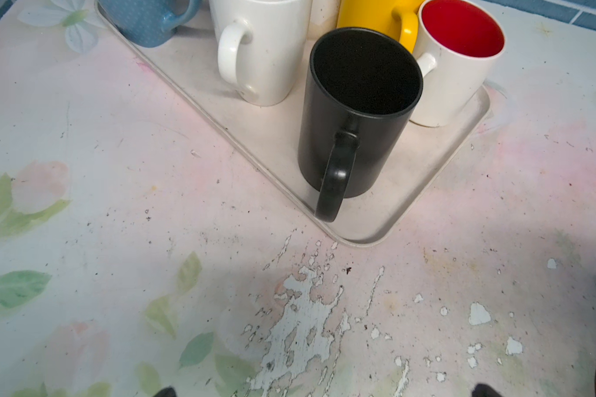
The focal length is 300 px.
(1) Where is the black mug at (364, 77) vertically relative to where my hand is pointing, in the wrist camera image in m? Digits only. Use signs: + is down.
Solution: -0.076
(2) The black mug at (364, 77) is how far from the camera in m? Digits only.
Solution: 0.248
(3) Would the tool's pointing direction hit within 0.04 metres of the tray at (261, 130)? Write 1 for yes and 0 for no.
Solution: 0
(4) how far forward along the gripper's pointing direction is the tray at (261, 130) relative to the finger tips
(Unit: m) Digits only.
Solution: 0.235
(5) Identify whether the black mug at (364, 77) is left or right of the gripper in the image.
Solution: right
